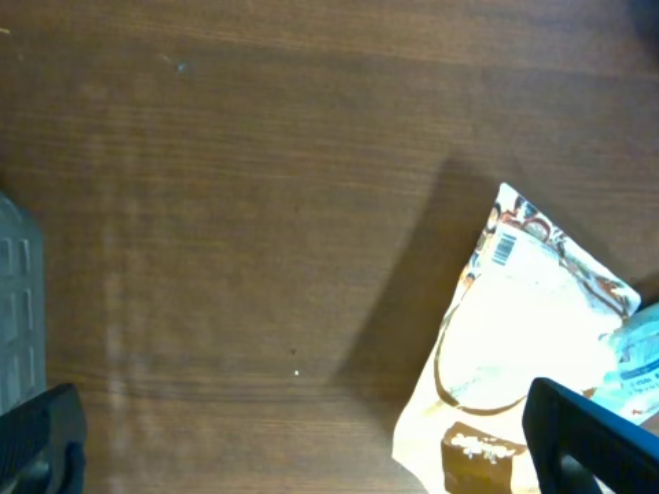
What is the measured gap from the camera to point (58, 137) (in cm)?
31.2

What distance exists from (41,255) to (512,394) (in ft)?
1.17

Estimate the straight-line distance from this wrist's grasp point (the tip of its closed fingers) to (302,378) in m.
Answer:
0.25

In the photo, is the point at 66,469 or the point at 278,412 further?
the point at 278,412

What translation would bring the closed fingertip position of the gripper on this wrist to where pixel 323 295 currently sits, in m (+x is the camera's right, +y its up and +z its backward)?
(0.001, -0.003, -0.244)

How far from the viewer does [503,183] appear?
0.34 m

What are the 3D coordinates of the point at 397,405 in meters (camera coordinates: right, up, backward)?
(0.052, -0.123, -0.348)

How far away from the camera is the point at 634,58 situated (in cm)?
36.8

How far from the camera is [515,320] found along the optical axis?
0.32 m

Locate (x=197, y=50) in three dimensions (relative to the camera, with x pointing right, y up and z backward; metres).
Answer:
(-0.098, 0.146, -0.324)

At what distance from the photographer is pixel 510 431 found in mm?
329

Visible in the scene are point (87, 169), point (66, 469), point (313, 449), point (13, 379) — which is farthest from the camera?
point (313, 449)

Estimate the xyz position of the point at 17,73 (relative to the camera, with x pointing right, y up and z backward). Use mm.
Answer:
(-226, 126, -308)

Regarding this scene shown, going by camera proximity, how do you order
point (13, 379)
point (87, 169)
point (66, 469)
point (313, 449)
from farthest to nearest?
point (313, 449), point (87, 169), point (13, 379), point (66, 469)

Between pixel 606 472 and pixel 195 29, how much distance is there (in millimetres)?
350

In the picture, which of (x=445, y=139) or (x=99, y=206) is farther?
(x=445, y=139)

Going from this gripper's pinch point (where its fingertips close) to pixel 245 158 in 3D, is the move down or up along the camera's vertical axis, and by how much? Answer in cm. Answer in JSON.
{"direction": "up", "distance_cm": 10.0}

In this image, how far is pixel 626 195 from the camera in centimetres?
36.9

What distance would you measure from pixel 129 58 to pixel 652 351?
0.44m

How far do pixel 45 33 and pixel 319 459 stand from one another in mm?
375

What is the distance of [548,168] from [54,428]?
1.218 feet

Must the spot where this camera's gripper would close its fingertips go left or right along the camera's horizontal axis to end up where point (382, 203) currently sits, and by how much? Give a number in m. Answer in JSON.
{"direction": "right", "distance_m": 0.046}

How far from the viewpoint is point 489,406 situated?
1.062 ft

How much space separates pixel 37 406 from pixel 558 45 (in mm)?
412

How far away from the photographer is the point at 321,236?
1.109 feet

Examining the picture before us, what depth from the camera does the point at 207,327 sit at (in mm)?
328

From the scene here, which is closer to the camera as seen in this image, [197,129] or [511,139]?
[197,129]
